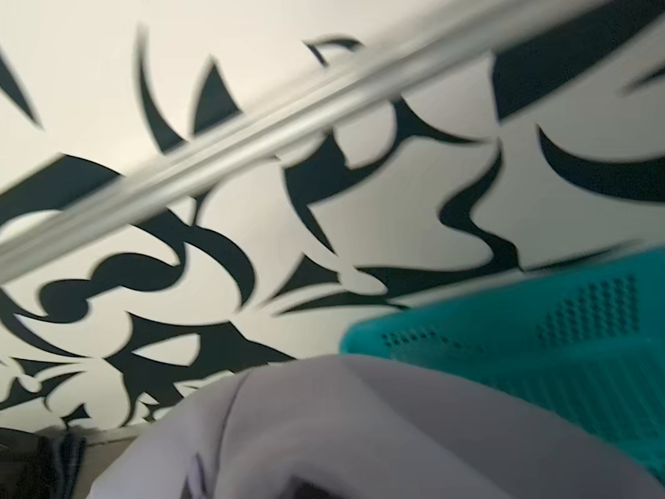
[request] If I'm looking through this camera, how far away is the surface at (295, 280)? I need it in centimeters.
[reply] 48.7
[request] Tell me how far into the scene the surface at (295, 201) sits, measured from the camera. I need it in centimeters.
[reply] 40.3
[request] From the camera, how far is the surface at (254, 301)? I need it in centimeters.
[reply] 50.9
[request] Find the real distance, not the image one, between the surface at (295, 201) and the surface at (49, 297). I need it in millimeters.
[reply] 347
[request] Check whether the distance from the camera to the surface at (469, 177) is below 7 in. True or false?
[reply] False.
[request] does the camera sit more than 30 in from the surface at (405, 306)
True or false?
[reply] False.
